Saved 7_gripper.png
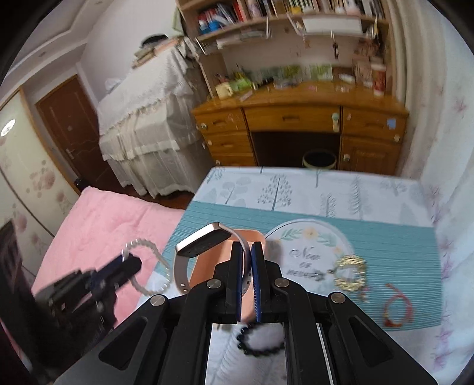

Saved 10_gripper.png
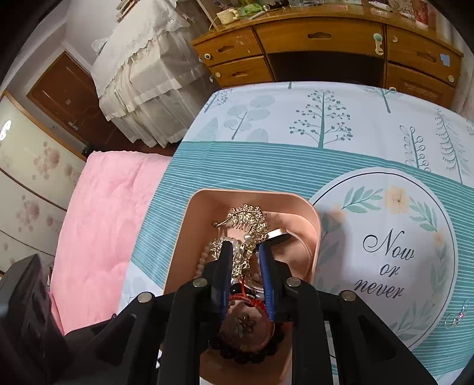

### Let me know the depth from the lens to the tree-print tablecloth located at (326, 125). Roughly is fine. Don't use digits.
Twenty centimetres

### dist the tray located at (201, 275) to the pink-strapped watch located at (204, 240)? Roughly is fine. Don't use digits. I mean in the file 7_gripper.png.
Twenty-five centimetres

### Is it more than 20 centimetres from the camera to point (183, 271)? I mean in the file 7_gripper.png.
No

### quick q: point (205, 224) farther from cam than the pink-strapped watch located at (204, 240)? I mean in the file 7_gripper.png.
Yes

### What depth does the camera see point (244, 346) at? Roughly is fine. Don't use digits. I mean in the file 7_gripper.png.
Twenty-five centimetres

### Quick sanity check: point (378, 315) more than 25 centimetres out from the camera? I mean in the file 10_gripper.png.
No

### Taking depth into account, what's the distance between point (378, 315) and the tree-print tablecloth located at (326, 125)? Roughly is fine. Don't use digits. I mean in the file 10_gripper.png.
Twenty-three centimetres

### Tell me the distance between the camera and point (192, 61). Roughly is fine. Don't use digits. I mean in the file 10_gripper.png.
Seventy-five centimetres

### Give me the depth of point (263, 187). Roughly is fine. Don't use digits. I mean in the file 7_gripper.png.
Forty-nine centimetres

